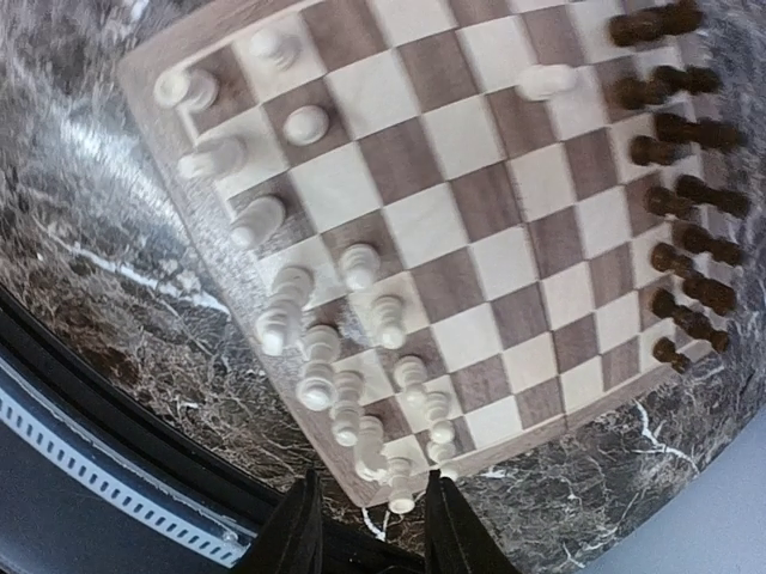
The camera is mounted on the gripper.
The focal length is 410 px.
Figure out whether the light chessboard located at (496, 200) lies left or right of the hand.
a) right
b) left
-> a)
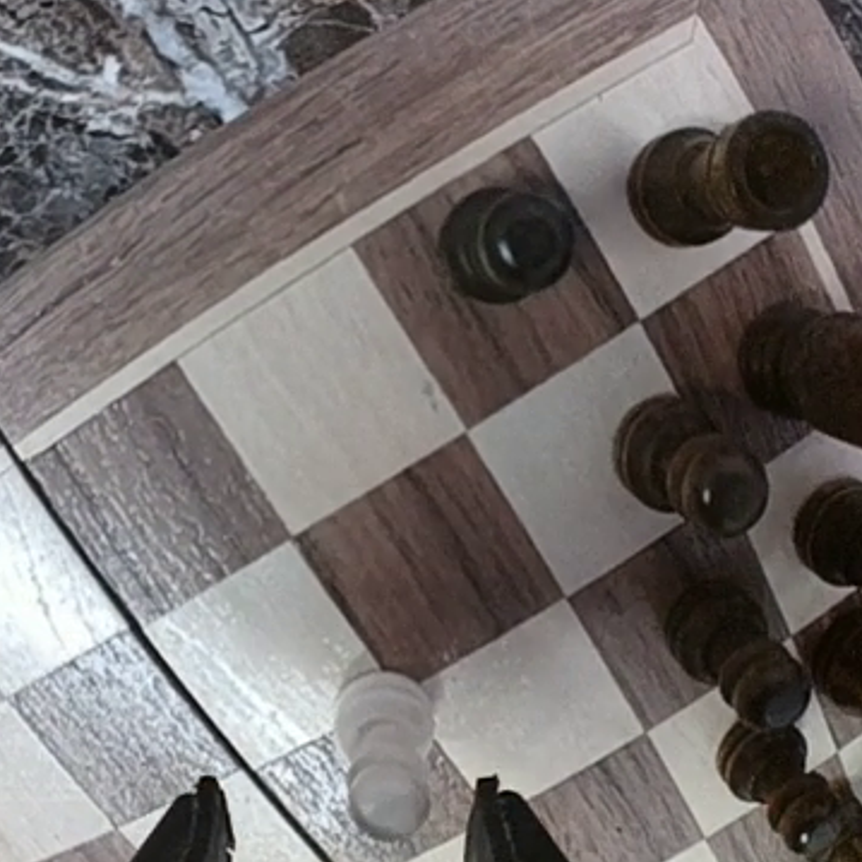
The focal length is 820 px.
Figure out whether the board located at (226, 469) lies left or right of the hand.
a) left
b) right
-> a)
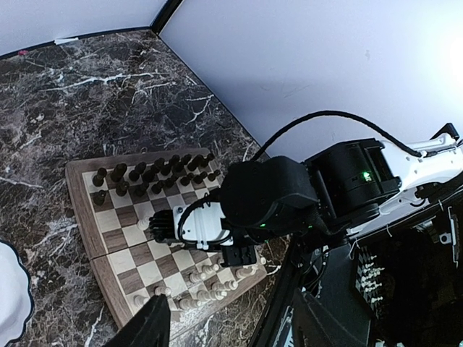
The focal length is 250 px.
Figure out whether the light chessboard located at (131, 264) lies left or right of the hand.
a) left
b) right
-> a)
